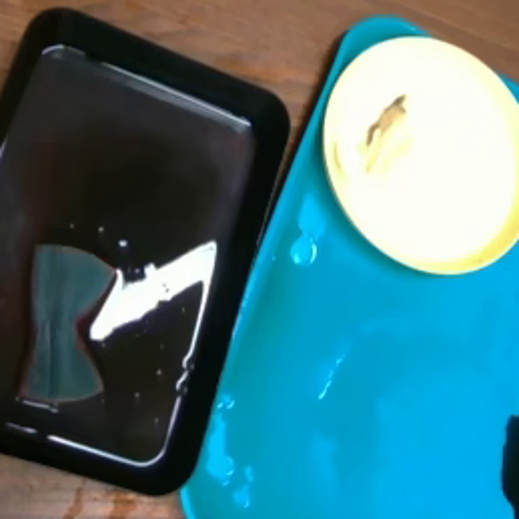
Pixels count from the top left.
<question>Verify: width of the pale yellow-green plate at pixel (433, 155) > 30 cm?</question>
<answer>no</answer>
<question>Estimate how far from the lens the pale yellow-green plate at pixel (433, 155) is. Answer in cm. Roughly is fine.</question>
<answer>Somewhere near 52 cm.</answer>
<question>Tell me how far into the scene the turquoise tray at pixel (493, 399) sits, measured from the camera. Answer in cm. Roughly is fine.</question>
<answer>Estimated at 49 cm.</answer>
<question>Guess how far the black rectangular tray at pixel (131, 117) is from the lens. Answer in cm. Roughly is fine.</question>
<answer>It's 46 cm away.</answer>
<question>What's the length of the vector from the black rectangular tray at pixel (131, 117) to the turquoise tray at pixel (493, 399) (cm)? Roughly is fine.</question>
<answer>Looks like 34 cm.</answer>
